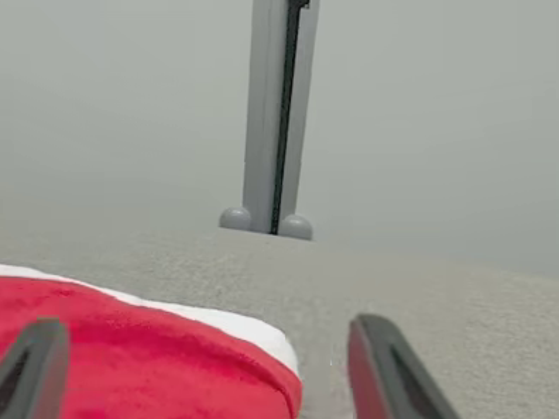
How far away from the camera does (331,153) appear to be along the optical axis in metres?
0.784

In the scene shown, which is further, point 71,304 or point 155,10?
point 155,10

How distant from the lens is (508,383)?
330mm

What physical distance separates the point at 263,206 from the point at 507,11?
12.59 inches

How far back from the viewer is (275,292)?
15.31 inches

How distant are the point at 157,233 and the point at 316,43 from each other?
364 mm

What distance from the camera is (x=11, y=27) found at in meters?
0.788

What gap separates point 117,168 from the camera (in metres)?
0.832

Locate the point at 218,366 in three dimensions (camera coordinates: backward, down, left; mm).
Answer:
(-251, 58, 23)

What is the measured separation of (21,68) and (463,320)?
0.623 m

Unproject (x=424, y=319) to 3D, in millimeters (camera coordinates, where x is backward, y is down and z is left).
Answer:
(-380, 59, -76)

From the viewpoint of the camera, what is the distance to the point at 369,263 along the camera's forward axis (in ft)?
1.458

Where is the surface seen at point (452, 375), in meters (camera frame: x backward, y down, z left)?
(-0.329, 0.078, -0.080)

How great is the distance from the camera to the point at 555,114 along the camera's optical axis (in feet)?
2.394

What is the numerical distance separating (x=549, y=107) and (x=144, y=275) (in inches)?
19.51

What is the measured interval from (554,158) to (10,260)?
0.564 metres

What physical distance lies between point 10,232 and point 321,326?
8.33 inches

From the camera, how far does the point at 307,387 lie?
0.305m

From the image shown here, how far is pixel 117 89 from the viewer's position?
79.7cm
